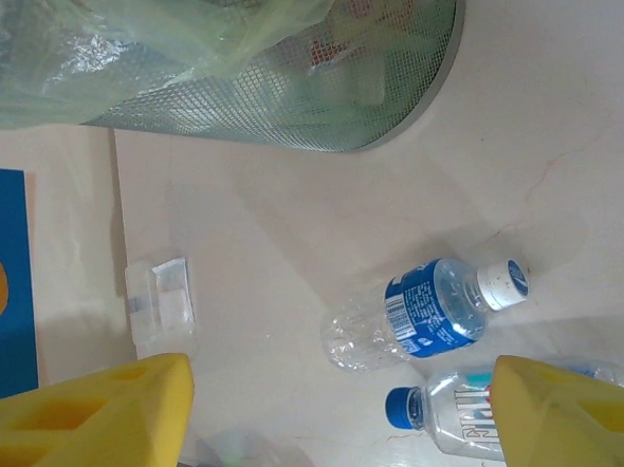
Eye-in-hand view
Q1. If the items were numbered upward starting from the bottom of the picture, which of the blue-capped bottle near x=465, y=412 or the white-capped bottle near x=428, y=312 gets the larger number?
A1. the white-capped bottle

Q2. If you crop this photo a little at a time from the bottom edge, which of the blue-capped bottle near x=465, y=412 or the white-capped bottle near x=428, y=312 gets cut off first?
A2. the blue-capped bottle

